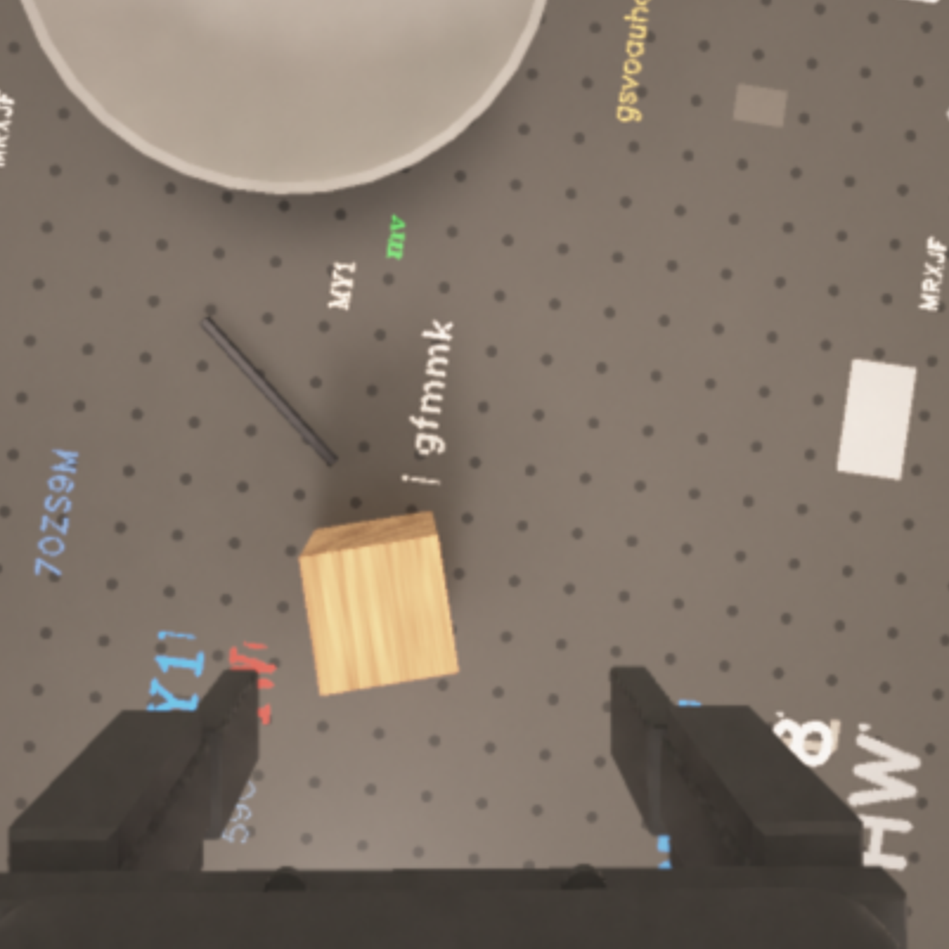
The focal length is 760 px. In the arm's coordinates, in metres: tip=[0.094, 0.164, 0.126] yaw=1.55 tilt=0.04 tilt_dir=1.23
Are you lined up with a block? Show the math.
Block: pixel (377, 604)
Where the gripper would land: (426, 632)
Gap right in the picture ≈ -0.013 m
Gap up in the picture ≈ 0.008 m
Picture right, in the arm's axes = (cos(yaw), sin(yaw)) = (cos(1.55), sin(1.55)) = (0.021, 1.000)
Picture up, in the arm's axes = (-sin(yaw), cos(yaw)) = (-1.000, 0.021)
Move = gap right × picture right + gap up × picture up = -0.013 × (0.021, 1.000) + 0.008 × (-1.000, 0.021) = (-0.008, -0.013) m
Target = tip + move = (0.094, 0.164) + (-0.008, -0.013) = (0.086, 0.151) m
Distance to move = √((-0.008)² + (-0.013)²) = 0.015 m
Lined up (within 0.02 m)? 0.015 < 0.02, so yes
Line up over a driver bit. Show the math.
Driver bit: pixel (268, 391)
Where the gripper would land: (426, 632)
Gap right in the picture ≈ -0.047 m
Gap up in the picture ≈ 0.065 m
Picture right, in the arm's axes = (cos(yaw), sin(yaw)) = (cos(1.55), sin(1.55)) = (0.021, 1.000)
Picture up, in the arm's axes = (-sin(yaw), cos(yaw)) = (-1.000, 0.021)
Move = gap right × picture right + gap up × picture up = -0.047 × (0.021, 1.000) + 0.065 × (-1.000, 0.021) = (-0.066, -0.046) m
Target = tip + move = (0.094, 0.164) + (-0.066, -0.046) = (0.028, 0.118) m
Distance to move = √((-0.066)² + (-0.046)²) = 0.080 m
Lined up already (within 0.02 m)? 0.080 ≥ 0.02, so no
